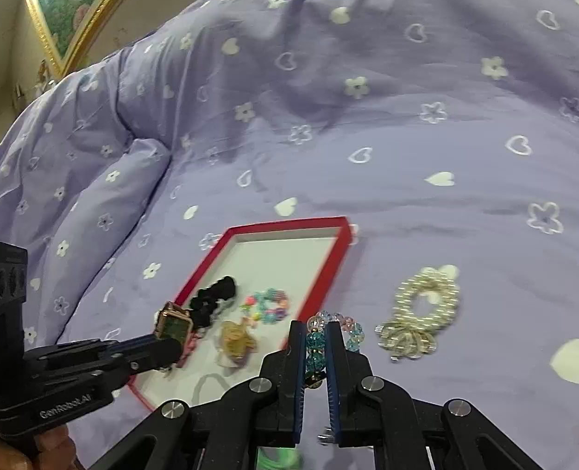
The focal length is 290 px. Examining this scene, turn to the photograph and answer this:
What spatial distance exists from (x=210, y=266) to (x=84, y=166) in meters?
0.712

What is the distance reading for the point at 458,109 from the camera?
36.2 cm

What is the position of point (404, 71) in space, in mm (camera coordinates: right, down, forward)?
(189, -284, 401)

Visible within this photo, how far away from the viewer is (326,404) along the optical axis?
19.7cm

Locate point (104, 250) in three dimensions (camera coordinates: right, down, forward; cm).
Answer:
(-48.6, 3.2, 63.5)

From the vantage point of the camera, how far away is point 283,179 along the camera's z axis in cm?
49.8

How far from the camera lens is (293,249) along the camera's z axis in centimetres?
37.5

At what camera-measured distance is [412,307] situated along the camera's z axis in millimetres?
227

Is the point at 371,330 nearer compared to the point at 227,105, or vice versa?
the point at 371,330

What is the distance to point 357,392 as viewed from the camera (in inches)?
2.77

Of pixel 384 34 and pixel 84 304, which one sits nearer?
pixel 384 34

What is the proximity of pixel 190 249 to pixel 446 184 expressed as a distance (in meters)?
0.424

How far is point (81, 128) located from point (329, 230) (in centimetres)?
94.3

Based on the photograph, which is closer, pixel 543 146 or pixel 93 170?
pixel 543 146

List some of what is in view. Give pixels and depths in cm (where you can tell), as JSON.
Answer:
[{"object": "tray", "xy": [329, 272], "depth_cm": 29.1}, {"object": "green hair tie", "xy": [280, 458]}]

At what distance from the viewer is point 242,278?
380 mm

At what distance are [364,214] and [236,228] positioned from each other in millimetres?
203

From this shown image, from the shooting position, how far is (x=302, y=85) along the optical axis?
0.482 m
